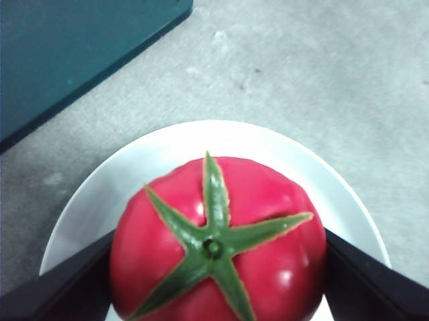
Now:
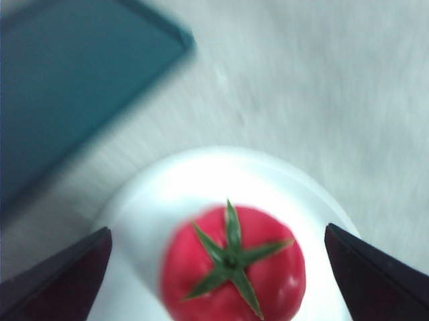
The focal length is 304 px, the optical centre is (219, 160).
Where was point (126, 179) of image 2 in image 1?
[107, 149]
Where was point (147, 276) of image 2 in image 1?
hidden
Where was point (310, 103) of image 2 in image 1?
[318, 72]
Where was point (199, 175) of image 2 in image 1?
[192, 147]
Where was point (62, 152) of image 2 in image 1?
[32, 114]
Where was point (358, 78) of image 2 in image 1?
[370, 48]
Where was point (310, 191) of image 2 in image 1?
[317, 170]
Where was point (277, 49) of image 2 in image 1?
[284, 9]
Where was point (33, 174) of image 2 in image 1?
out of view
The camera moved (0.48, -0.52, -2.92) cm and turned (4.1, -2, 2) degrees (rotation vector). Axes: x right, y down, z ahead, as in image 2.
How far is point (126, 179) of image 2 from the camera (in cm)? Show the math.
Same point in image 1: (107, 149)
Lens distortion: small
Corrected for the turn = (107, 149) rotated by (-4.1, 2, -2) degrees = (119, 174)
Disparity in x = 119 - 126 = -7 px, too small to triangulate
Estimated depth: about 23.3 cm
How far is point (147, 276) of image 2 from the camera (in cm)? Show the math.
Same point in image 1: hidden, so can't triangulate
Estimated depth: about 19.9 cm
